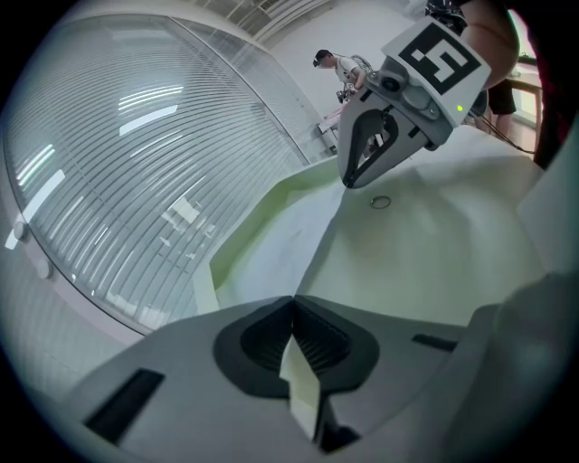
Report the depth value at the point at column 210, row 157. (in inches)
=> 12.6
what depth is the point at column 261, row 234 at
(in inches)
=> 11.0
I want the depth gap: how far behind the point at column 379, row 195 is the point at column 216, row 262? (in inches)
=> 2.0
Let me check the distance from the point at column 210, row 157 to the point at column 261, row 234. (in inches)
=> 10.7
